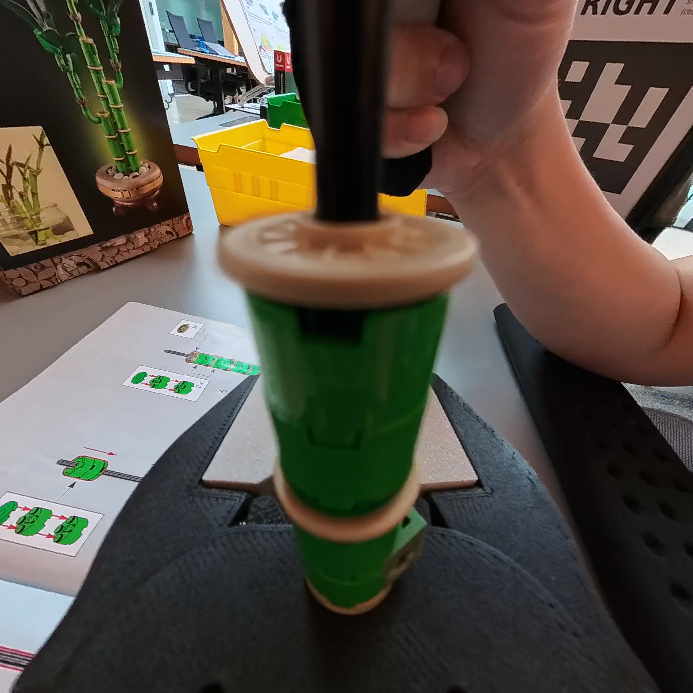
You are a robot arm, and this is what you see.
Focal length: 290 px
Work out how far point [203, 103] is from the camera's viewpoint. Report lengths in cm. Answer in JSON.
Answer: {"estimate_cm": 407.1}
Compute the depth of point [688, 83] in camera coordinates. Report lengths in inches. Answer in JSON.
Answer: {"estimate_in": 13.2}
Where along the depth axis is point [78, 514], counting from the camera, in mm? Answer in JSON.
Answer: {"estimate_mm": 148}
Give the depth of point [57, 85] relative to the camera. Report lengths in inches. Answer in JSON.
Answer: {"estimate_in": 8.8}
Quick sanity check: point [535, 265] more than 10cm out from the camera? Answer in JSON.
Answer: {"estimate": true}
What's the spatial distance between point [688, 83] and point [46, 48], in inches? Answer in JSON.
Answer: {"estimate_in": 24.9}
